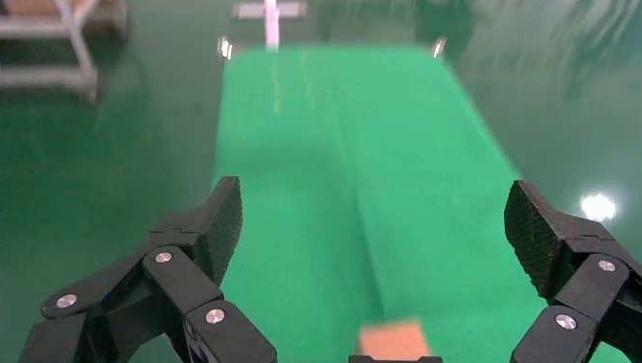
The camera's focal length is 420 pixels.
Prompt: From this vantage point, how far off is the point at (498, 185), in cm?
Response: 74.6 cm

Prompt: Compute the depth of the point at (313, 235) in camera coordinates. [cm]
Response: 70.4 cm

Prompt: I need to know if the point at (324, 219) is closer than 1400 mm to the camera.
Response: yes

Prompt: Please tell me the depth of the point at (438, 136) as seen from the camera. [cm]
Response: 84.7 cm

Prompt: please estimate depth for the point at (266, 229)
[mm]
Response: 717 mm

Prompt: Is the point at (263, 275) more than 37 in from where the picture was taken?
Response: no

